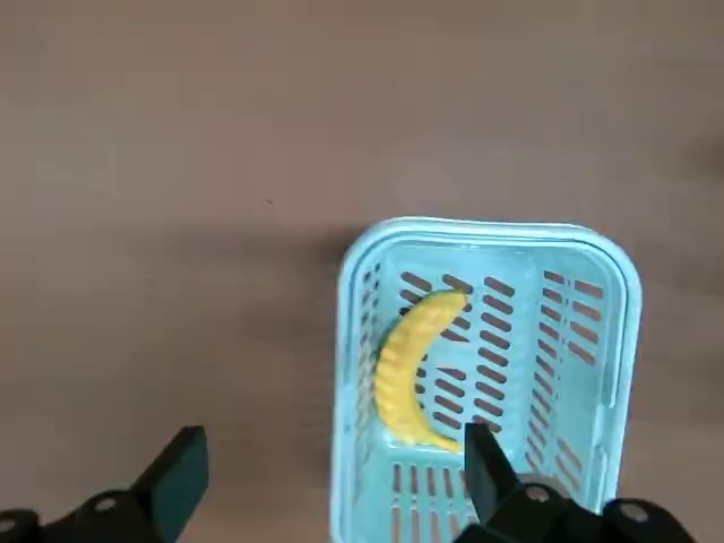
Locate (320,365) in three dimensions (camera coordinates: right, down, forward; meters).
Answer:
(-0.045, 0.097, 0.460)

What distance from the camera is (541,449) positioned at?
1.295 feet

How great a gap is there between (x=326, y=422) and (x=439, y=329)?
0.159 meters

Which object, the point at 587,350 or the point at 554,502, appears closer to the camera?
the point at 554,502

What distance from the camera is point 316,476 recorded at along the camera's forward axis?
47.6 centimetres

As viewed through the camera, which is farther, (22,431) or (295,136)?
(22,431)

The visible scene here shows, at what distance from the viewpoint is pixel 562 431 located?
354 millimetres

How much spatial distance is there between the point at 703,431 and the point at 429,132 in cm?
40.5

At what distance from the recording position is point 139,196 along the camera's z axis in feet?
1.481

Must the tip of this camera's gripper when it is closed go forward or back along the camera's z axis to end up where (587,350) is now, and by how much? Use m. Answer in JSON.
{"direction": "forward", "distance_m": 0.166}

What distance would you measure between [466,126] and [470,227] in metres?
0.176

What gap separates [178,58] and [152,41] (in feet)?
0.102

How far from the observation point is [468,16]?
405mm

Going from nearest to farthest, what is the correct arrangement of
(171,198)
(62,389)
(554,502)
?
(554,502)
(171,198)
(62,389)

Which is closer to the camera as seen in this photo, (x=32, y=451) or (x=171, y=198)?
(x=171, y=198)

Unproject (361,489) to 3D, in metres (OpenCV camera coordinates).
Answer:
(-0.002, 0.190, 0.383)

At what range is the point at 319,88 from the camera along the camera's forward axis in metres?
0.424

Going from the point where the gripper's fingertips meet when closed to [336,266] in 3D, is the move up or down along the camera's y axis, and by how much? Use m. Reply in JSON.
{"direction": "up", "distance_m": 0.062}

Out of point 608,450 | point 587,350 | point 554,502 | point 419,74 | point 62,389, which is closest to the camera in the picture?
point 554,502

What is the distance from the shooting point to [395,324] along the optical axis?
0.442m

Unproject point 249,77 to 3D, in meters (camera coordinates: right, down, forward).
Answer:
(-0.112, -0.192, 0.428)

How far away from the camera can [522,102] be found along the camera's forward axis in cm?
41.0

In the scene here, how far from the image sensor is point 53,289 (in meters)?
0.472

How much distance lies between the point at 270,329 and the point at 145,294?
5.53 inches

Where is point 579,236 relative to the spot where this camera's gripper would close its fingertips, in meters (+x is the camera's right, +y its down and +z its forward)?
(0.145, -0.078, 0.119)

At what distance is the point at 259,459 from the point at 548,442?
0.298 m

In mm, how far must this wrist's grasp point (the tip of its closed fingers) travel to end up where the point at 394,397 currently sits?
288
